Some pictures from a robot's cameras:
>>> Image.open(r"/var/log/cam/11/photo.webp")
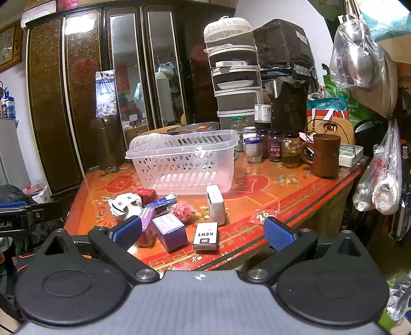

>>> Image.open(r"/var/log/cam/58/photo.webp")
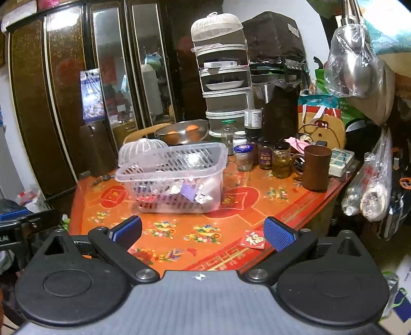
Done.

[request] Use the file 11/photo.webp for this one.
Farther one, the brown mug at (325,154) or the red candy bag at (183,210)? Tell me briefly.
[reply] It's the brown mug.
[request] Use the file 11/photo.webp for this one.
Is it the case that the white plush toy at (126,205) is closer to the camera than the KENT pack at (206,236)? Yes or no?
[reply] no
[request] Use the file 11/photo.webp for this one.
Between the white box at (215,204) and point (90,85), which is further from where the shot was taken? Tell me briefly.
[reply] Point (90,85) is deeper.
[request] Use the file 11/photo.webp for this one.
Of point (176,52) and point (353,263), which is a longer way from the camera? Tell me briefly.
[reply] Probably point (176,52).
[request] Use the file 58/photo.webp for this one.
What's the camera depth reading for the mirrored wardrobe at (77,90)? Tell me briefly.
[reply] Maybe 102.3cm.
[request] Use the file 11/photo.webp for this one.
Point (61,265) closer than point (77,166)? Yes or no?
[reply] yes
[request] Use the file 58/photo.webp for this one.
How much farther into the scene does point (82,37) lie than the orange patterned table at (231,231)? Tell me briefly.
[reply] Roughly 48.7cm farther from the camera.
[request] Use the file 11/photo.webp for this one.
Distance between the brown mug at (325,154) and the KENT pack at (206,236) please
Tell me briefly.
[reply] About 38.3cm apart.
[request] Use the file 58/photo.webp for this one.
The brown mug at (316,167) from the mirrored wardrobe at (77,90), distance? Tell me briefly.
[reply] Estimated: 142.3cm.
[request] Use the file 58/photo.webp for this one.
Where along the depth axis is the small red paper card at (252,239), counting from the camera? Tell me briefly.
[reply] Approximately 37.7cm.
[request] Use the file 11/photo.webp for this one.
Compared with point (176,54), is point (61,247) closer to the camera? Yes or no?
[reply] yes
